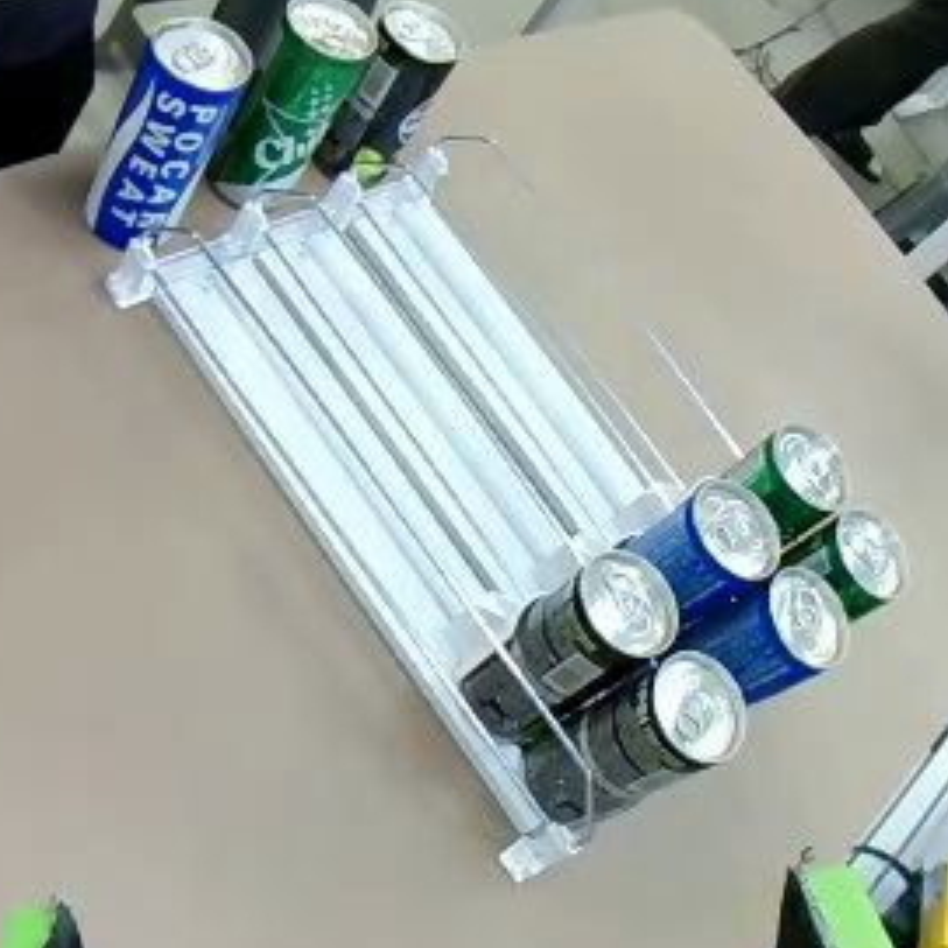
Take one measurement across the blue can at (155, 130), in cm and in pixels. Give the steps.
True size ~ 5.0 cm
Edge pixels: (122, 115), (211, 156)
Size in the image = sqrt((211 - 122)**2 + (156 - 115)**2) = 98 px
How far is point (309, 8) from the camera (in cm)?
62.4
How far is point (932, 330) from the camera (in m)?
1.004
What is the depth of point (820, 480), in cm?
61.5
